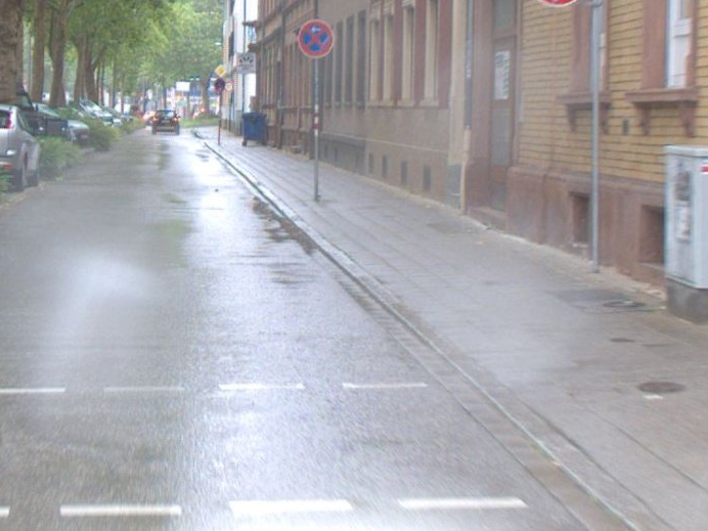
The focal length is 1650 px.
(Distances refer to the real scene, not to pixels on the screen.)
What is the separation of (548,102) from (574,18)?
1.34m

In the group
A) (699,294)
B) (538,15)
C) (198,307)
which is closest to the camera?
(699,294)

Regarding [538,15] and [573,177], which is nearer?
[573,177]

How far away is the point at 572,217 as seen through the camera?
57.7 ft

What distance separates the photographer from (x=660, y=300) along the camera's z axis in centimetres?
1375

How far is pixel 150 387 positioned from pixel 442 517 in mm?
3381

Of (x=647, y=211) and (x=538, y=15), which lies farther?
(x=538, y=15)

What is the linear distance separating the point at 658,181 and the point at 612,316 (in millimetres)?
2551

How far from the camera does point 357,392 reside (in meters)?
9.77

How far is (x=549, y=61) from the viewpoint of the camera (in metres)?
18.8

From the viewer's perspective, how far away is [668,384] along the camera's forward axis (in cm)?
993

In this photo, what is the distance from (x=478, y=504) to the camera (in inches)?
276

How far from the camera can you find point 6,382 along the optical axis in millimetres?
9913

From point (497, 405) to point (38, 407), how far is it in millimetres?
2581

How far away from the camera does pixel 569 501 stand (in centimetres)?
727

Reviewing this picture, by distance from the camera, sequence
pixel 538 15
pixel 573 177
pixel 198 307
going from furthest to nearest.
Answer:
pixel 538 15 → pixel 573 177 → pixel 198 307

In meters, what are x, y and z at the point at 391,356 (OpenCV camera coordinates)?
(0.24, 0.58, 11.20)

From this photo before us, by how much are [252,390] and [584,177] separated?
8.49m

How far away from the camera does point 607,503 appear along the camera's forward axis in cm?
723

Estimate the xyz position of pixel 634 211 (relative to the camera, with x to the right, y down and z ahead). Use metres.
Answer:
(2.57, -0.49, 15.55)

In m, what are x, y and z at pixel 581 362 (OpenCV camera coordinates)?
(1.44, 0.58, 10.79)

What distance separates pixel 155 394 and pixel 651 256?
22.7 ft
